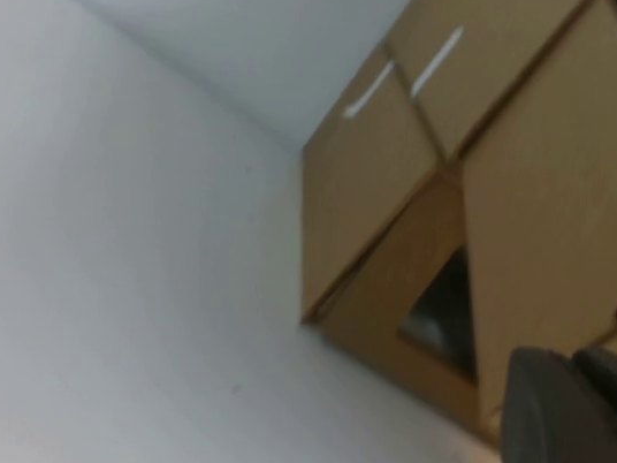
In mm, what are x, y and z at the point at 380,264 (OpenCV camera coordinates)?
(43, 20, 417)

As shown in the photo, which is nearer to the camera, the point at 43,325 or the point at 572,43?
the point at 43,325

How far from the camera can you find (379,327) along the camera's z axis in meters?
0.43

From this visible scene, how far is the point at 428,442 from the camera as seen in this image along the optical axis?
43.4 centimetres

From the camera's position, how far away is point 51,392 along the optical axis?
278 mm

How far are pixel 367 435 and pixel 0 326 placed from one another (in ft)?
0.69

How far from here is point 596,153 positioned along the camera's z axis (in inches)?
11.90

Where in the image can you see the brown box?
(534,197)

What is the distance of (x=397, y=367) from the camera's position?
0.45 meters

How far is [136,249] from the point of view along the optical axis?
389mm

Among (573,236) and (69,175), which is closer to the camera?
(573,236)

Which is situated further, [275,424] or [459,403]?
[459,403]

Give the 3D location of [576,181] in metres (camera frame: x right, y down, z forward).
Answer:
(0.115, -0.021, 0.306)

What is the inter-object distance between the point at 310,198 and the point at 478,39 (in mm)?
182

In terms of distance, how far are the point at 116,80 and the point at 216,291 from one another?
229 mm

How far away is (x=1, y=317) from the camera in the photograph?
0.955ft

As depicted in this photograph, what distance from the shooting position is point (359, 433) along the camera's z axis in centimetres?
39.3

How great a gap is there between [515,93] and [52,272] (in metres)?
0.26
